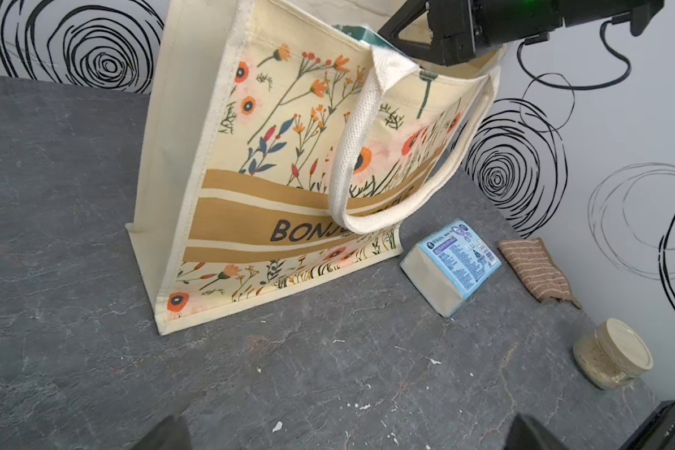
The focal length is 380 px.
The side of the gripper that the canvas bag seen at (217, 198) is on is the left.
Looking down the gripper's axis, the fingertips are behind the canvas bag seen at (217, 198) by 20.6 centimeters.
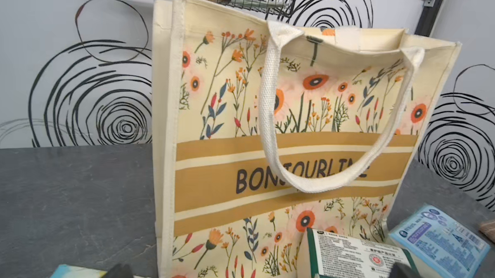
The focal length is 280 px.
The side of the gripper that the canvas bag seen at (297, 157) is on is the right.
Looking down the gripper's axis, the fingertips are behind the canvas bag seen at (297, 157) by 22.9 centimeters.
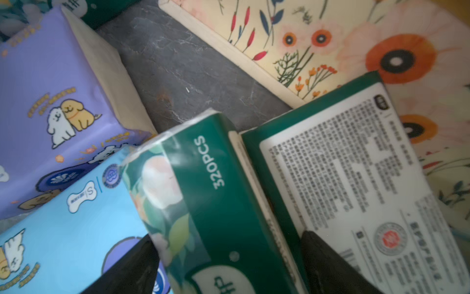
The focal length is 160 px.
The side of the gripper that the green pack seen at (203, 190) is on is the left.
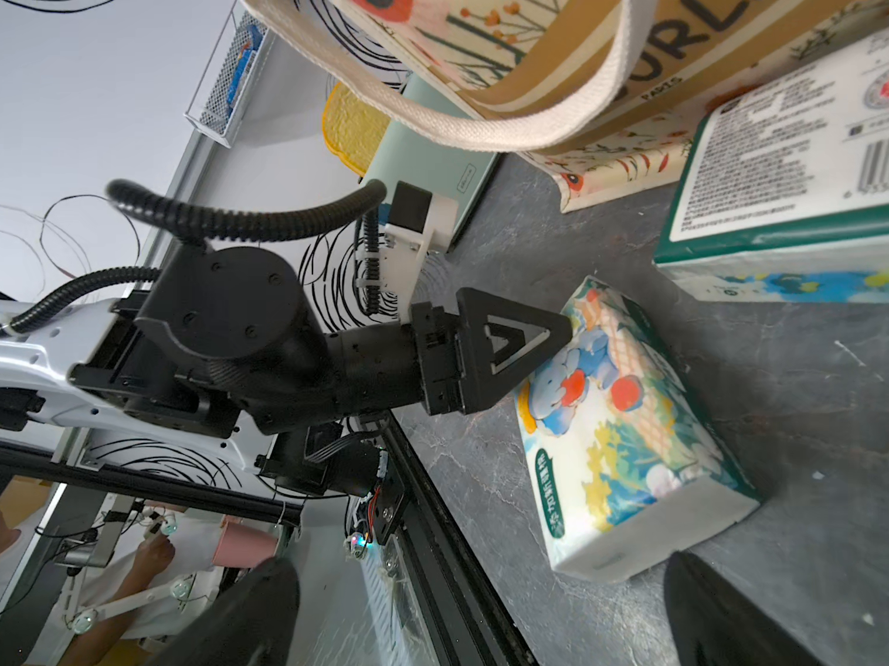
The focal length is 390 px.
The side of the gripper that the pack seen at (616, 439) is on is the right.
